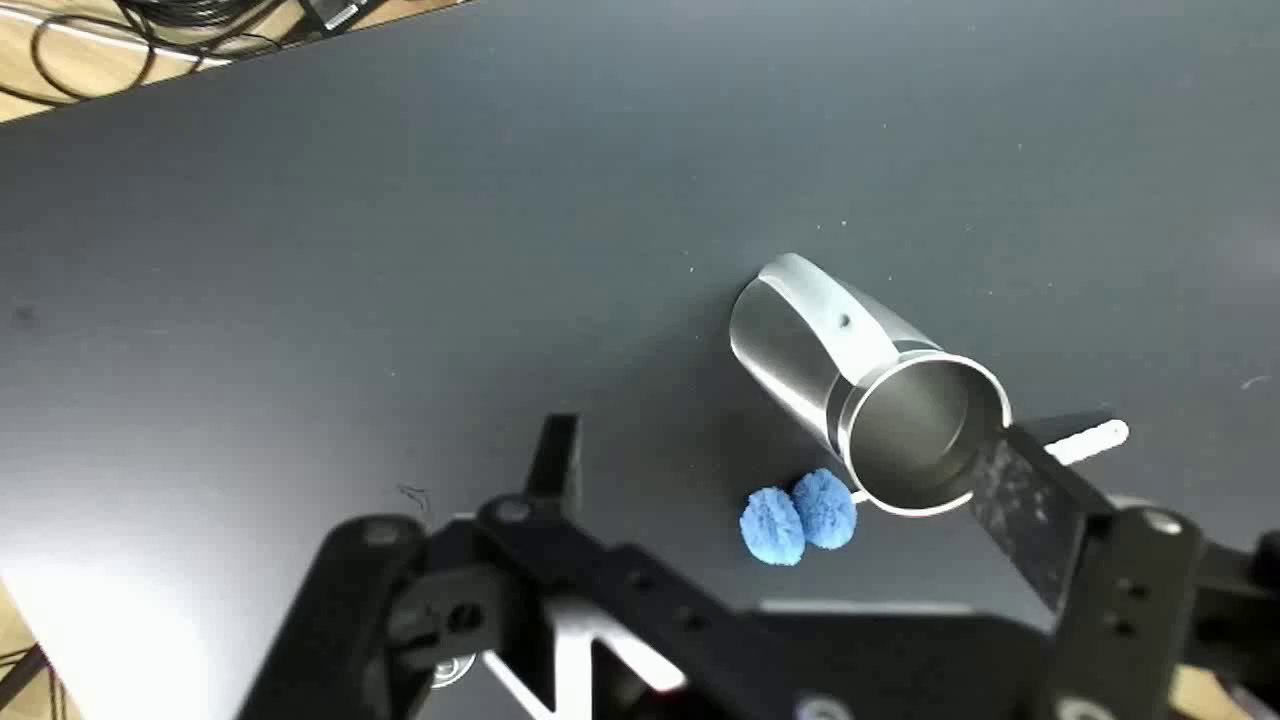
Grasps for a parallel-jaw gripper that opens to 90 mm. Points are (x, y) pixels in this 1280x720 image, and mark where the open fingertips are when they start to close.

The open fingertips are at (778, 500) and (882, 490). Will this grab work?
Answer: No

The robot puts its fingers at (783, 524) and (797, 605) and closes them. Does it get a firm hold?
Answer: No

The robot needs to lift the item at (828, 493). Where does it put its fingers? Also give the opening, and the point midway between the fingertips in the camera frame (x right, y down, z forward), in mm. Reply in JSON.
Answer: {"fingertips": [[794, 464], [866, 524]], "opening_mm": 87, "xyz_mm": [154, 108, 605]}

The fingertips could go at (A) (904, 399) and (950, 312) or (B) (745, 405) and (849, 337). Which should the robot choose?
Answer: A

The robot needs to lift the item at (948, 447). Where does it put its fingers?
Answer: [[831, 473], [919, 327]]

